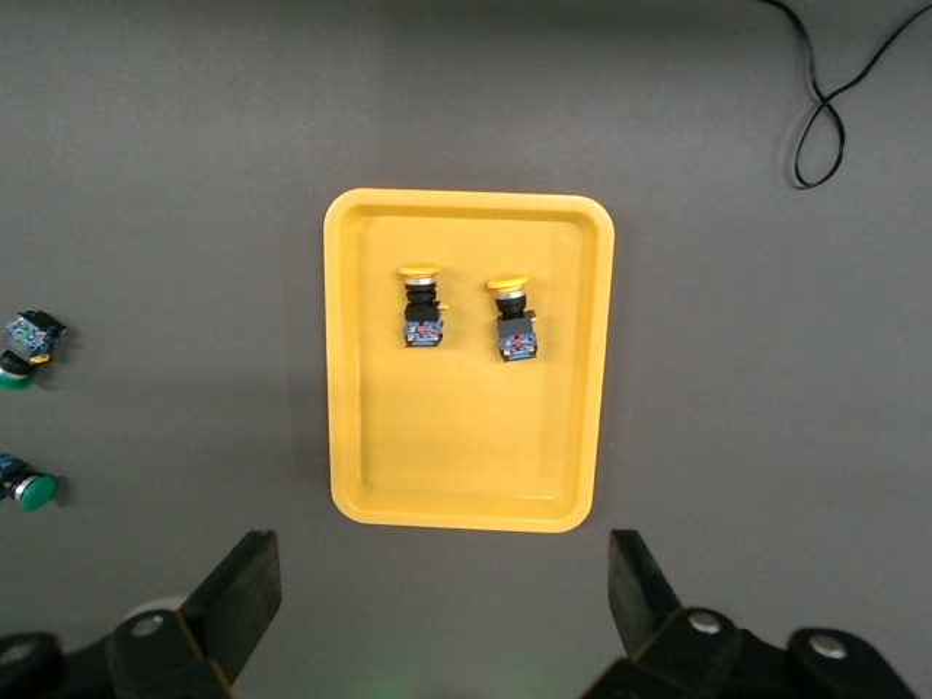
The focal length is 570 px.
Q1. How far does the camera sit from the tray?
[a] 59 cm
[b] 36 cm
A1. a

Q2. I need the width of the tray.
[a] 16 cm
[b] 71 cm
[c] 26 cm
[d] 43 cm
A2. c

